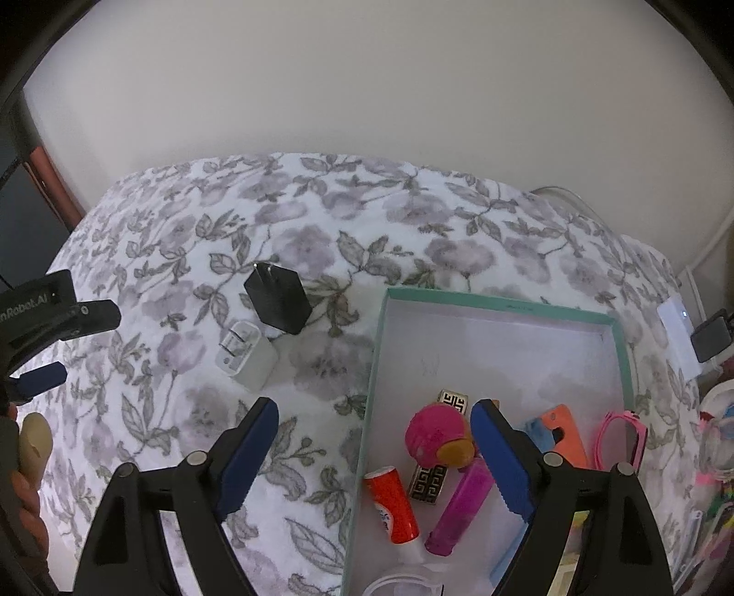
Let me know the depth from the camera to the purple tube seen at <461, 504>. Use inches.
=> 5.5 in from the camera.
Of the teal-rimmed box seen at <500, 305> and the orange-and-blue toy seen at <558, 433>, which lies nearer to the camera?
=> The orange-and-blue toy is the nearer one.
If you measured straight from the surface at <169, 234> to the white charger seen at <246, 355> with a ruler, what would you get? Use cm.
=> Roughly 27.9 cm.
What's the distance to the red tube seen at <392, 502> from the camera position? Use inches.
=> About 5.9 in from the camera.
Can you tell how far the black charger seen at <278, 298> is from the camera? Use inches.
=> About 7.7 in from the camera.
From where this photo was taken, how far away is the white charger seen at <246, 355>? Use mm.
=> It's 184 mm away.
